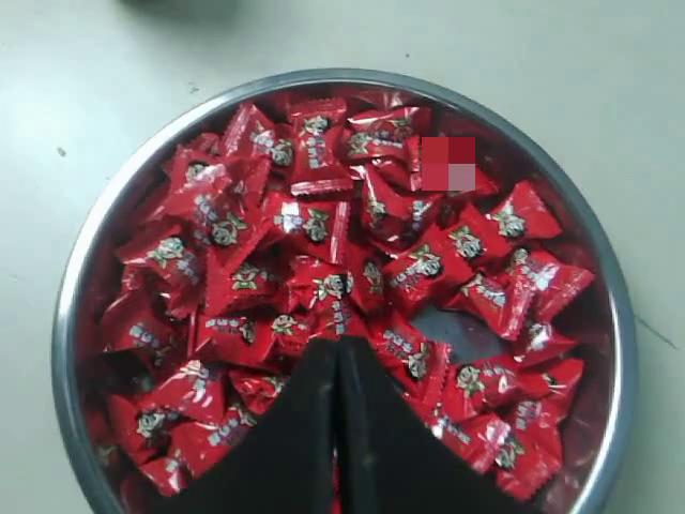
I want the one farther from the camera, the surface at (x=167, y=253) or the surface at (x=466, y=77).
The surface at (x=466, y=77).
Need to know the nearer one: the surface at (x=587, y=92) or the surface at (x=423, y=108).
The surface at (x=423, y=108).
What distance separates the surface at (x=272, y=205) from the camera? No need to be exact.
0.24 metres.
